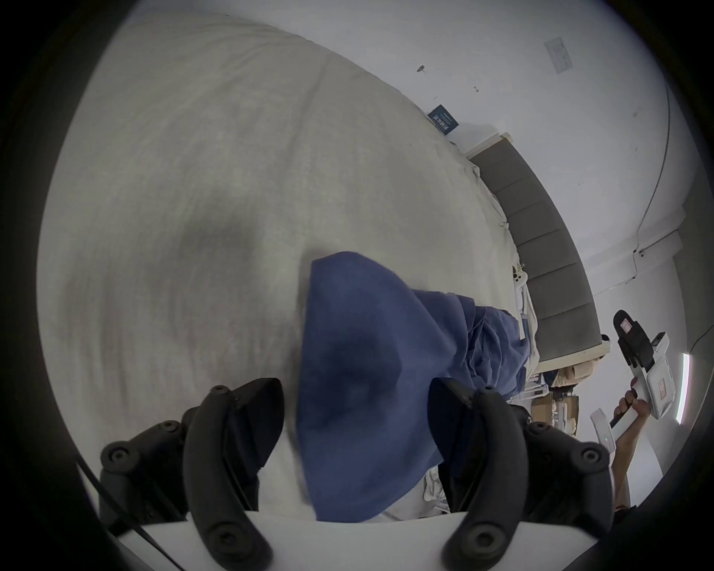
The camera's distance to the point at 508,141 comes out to 31 inches.
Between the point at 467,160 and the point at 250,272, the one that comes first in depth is the point at 250,272.
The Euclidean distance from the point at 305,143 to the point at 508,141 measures 50 inches.
